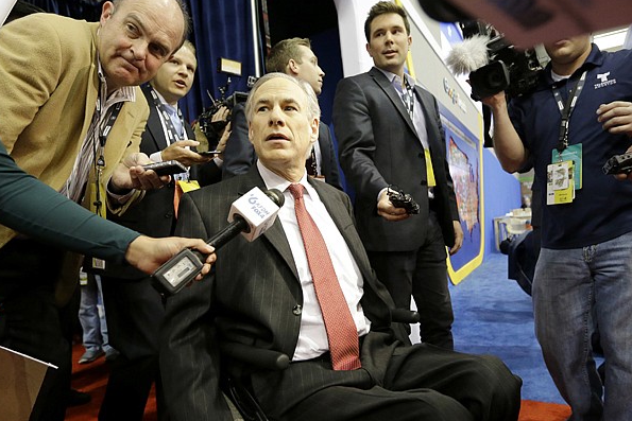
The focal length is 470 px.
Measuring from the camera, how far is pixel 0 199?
814mm

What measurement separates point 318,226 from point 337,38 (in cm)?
472

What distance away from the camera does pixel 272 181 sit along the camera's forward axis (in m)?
1.47

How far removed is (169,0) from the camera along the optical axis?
1480mm

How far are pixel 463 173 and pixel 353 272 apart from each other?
19.7ft

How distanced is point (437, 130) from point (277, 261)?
154 centimetres

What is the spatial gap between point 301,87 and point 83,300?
3.14 meters

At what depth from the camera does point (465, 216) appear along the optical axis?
23.1ft

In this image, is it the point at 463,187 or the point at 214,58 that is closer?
the point at 214,58

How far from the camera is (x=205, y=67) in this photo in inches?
159

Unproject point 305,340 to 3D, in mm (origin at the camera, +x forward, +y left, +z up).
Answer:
(1249, 28, -350)

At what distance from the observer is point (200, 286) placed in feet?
4.01

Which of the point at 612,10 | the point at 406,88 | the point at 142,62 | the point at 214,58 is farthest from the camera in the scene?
the point at 214,58

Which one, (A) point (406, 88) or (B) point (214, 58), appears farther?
(B) point (214, 58)

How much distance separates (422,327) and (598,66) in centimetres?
141

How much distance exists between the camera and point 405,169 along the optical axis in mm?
2295

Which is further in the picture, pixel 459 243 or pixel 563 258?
pixel 459 243

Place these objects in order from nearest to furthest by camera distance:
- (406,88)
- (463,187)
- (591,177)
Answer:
1. (591,177)
2. (406,88)
3. (463,187)

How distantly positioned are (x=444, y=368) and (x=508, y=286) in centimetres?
512

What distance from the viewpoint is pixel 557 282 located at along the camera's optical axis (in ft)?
5.96

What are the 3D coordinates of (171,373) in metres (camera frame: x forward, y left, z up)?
(1.14, 0.35, -0.40)

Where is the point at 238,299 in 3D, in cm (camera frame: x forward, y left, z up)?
(123, 20, -23)

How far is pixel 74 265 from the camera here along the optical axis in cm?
149
